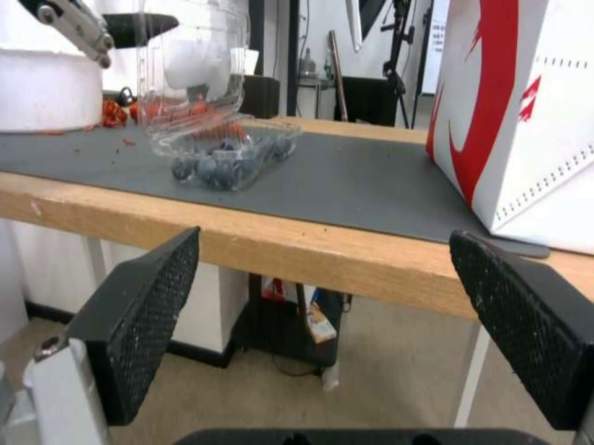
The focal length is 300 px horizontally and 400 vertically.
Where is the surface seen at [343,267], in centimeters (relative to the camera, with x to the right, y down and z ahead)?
(3.1, 2.3, 20.6)

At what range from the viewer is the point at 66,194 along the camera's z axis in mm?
259

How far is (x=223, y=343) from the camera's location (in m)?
1.16

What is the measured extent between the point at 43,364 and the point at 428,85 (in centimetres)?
272.8

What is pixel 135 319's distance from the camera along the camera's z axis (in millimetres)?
74

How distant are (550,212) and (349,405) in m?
0.96

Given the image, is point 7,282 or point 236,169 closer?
point 236,169

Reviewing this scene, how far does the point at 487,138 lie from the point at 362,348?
1.12 m

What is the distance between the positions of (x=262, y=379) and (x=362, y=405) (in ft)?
1.21

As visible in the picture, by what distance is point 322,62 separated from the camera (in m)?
2.77

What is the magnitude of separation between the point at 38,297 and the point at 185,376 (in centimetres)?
80.1

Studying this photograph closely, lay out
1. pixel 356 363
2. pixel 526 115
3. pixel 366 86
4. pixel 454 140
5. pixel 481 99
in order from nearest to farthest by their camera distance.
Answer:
pixel 526 115 → pixel 481 99 → pixel 454 140 → pixel 356 363 → pixel 366 86

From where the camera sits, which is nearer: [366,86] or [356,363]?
[356,363]

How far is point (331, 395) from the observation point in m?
1.08

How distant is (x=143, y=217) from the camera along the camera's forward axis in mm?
234

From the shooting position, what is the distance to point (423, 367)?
121.3 cm

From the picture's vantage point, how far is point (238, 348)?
4.022ft

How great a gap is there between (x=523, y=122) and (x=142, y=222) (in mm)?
285

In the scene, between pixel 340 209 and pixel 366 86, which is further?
pixel 366 86

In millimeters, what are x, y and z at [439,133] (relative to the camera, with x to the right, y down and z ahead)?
(177, -85, 379)

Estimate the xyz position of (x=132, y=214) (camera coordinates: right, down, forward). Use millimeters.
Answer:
(-131, -5, 236)

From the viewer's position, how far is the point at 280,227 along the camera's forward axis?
23.5 cm

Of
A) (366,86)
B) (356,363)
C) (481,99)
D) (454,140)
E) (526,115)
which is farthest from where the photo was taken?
(366,86)
